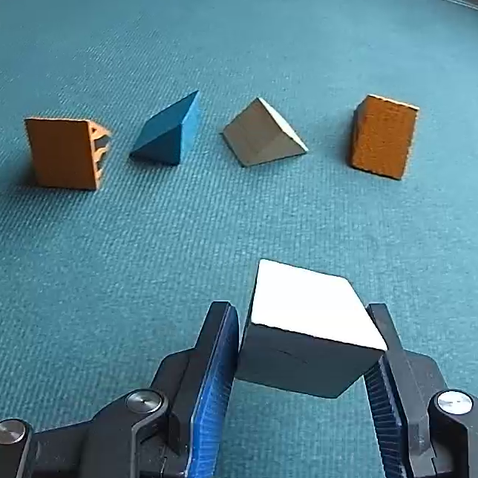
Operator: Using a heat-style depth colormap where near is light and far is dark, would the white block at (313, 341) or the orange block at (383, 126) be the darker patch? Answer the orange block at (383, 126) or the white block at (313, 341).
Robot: the orange block
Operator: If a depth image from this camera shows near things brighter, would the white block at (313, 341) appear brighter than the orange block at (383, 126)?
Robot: yes
